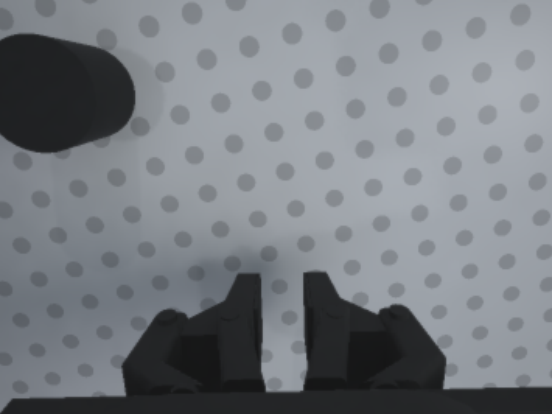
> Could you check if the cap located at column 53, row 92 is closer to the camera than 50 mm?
no
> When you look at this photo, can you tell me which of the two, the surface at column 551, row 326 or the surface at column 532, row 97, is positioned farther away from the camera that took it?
the surface at column 551, row 326
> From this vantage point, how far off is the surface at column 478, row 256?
131 mm
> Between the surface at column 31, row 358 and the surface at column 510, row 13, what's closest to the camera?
the surface at column 510, row 13
